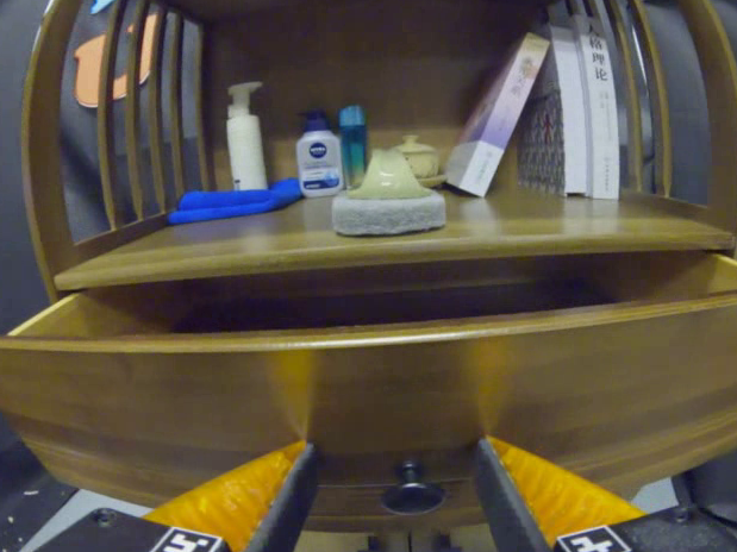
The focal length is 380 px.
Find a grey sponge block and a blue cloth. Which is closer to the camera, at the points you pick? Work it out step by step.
Grey sponge block: pixel (360, 215), depth ≈ 22.3 cm
Blue cloth: pixel (206, 204), depth ≈ 39.6 cm
Depths: 22.3 < 39.6
Closer: grey sponge block
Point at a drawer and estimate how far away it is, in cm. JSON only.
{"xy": [613, 358], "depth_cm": 12.6}
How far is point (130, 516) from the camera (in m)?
0.062
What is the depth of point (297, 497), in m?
0.105
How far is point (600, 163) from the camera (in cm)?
35.7
